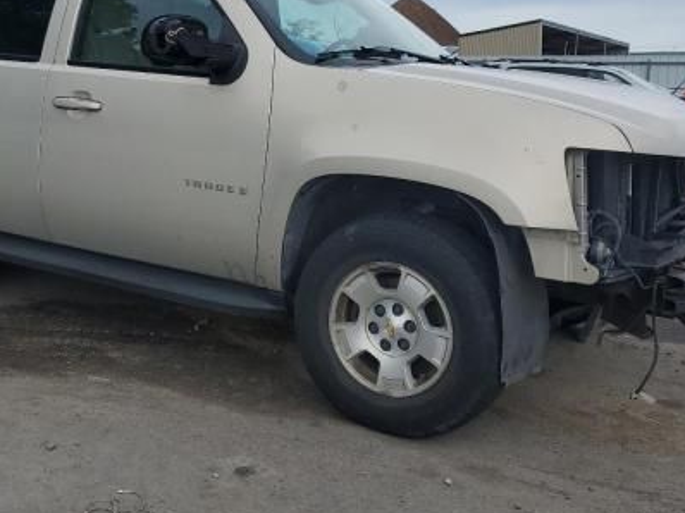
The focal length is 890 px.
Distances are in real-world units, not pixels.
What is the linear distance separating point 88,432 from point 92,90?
165 centimetres

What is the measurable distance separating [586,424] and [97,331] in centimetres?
255

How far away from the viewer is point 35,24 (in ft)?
14.7

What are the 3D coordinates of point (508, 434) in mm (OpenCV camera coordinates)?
(697, 752, 3894)

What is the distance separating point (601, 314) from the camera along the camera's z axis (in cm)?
369

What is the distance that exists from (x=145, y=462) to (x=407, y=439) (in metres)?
1.06

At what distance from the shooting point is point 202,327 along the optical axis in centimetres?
498

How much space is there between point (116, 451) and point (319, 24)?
83.4 inches

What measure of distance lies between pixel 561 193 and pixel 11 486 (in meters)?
2.21

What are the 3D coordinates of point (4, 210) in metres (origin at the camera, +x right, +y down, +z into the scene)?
(-1.82, -0.24, 4.64)

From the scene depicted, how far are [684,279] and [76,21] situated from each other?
119 inches

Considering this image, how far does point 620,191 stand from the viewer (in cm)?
341

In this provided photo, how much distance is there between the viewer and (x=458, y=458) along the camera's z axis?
11.8 ft

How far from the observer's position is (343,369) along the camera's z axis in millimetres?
3685

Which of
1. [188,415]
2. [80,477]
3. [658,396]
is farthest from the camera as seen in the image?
[658,396]

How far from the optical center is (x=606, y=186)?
11.0 feet

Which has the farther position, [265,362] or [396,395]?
[265,362]

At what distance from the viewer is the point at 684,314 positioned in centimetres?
378

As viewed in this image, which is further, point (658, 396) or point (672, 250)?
point (658, 396)

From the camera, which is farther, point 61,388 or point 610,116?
point 61,388

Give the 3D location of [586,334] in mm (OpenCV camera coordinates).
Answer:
(1005, 321, 3822)

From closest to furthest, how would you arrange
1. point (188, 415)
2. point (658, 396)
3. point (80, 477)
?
point (80, 477) < point (188, 415) < point (658, 396)

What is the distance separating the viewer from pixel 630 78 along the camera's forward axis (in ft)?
39.7
